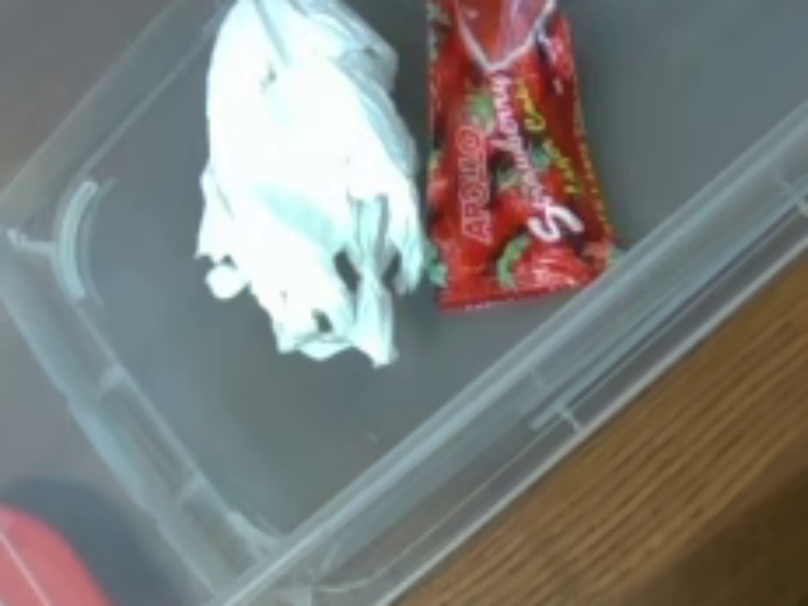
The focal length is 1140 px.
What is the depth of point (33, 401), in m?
0.364
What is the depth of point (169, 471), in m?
0.362
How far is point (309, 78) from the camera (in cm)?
31.3
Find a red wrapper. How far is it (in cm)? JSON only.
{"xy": [519, 215], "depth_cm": 31.1}
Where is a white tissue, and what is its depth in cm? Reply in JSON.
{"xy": [309, 159], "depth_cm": 31.9}
